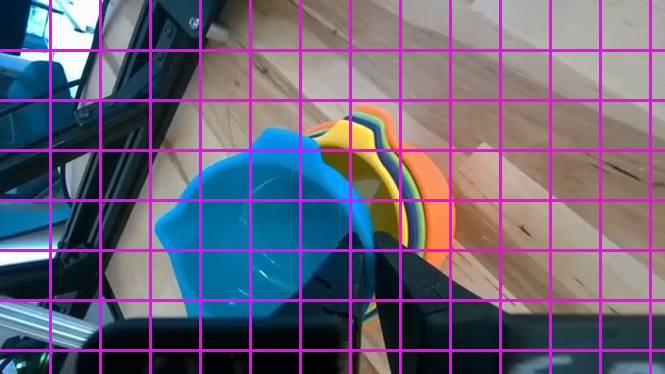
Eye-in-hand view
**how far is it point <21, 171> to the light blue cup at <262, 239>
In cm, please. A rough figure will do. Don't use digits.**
twenty-five centimetres

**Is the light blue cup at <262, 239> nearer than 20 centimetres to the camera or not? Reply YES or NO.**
YES

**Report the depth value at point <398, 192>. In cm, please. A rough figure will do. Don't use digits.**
twelve centimetres

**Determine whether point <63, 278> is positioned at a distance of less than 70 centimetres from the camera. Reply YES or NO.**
YES

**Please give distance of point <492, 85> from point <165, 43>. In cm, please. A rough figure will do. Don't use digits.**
twenty-five centimetres

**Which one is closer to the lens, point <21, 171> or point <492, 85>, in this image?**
point <492, 85>

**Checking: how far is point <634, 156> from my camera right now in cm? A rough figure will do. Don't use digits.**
thirteen centimetres

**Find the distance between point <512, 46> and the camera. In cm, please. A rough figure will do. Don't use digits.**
fifteen centimetres

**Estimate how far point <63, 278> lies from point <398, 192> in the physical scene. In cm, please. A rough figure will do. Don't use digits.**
forty centimetres

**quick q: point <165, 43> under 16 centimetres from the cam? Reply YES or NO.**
NO

